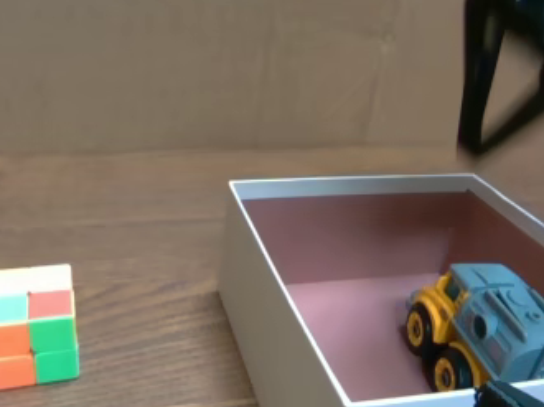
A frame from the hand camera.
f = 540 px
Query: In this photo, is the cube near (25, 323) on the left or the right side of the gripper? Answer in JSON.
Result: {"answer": "left"}
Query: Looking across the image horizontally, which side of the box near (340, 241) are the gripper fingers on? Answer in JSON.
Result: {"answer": "left"}
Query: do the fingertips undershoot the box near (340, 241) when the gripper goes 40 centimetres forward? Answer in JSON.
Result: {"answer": false}
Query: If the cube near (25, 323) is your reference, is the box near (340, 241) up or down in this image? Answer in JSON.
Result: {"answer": "up"}
